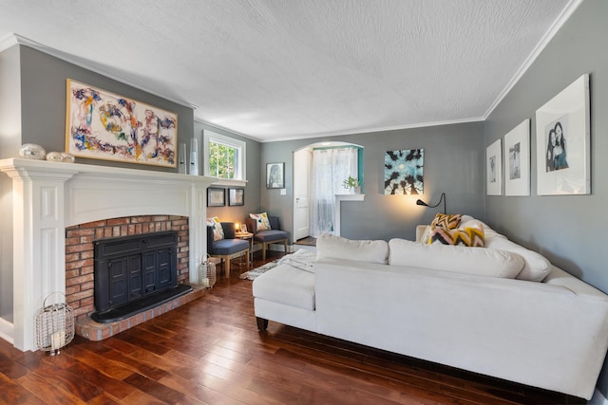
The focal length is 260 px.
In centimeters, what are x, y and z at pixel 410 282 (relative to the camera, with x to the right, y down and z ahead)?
(67, 50, 163)

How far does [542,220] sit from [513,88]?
1.54m

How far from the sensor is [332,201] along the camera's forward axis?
6344 millimetres

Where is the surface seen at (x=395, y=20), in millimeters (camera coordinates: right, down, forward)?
(620, -1235, 1754)

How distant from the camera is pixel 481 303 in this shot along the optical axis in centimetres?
146

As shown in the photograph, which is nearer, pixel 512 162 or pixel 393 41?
pixel 393 41

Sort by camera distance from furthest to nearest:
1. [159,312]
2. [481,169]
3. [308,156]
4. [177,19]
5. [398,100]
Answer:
[308,156] > [481,169] > [398,100] > [159,312] > [177,19]

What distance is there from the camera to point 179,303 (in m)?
2.76

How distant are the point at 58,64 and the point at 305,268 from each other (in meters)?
2.76

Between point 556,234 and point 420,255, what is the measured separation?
3.42ft

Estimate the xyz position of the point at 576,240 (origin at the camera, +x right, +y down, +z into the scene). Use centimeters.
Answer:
(172, 24, 163)

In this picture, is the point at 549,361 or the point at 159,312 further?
the point at 159,312

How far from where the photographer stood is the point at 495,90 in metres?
2.95

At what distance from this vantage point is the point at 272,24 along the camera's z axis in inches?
70.4

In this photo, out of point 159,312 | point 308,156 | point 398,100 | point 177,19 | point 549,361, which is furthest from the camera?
point 308,156

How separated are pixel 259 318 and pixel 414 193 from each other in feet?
11.1

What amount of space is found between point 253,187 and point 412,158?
3.12 m

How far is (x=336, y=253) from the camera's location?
6.61 ft

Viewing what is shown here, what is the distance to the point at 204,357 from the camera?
6.19 ft

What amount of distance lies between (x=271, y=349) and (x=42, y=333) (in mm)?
1739

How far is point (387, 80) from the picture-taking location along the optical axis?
2.68m

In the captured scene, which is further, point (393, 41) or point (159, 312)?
point (159, 312)

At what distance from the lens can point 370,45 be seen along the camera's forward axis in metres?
2.04
